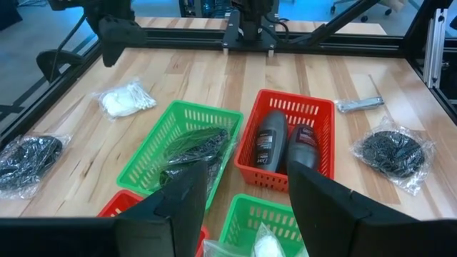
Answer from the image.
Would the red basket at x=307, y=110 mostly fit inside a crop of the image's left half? no
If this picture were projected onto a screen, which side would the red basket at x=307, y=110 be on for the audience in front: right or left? right
